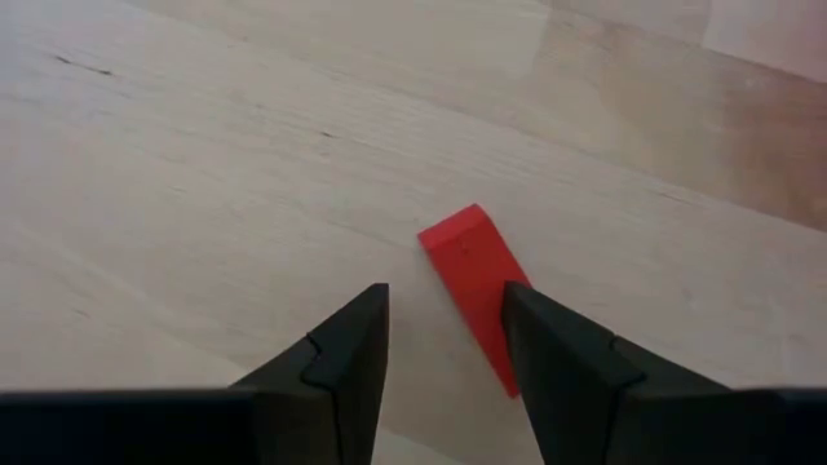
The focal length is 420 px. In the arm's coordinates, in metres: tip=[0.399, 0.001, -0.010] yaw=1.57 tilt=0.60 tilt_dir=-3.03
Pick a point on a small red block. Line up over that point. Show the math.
Small red block: at (478, 293)
Where the gripper would land: (452, 301)
Offset right in the image ~ 0.007 m
Offset up in the image ~ 0.003 m
Image right, in the arm's axes = (cos(yaw), sin(yaw)) = (cos(1.57), sin(1.57)) = (0.001, 1.000)
Image up, in the arm's axes = (-sin(yaw), cos(yaw)) = (-1.000, 0.001)
Move = offset right * image right + offset up * image up = 0.007 * (0.001, 1.000) + 0.003 * (-1.000, 0.001) = (-0.003, 0.007) m
Goal = tip + move = (0.399, 0.001) + (-0.003, 0.007) = (0.396, 0.008) m
Length of the move = sqrt((-0.003)**2 + 0.007**2) = 0.008 m
Lined up before the move (within 0.02 m)? 0.008 < 0.02, so yes
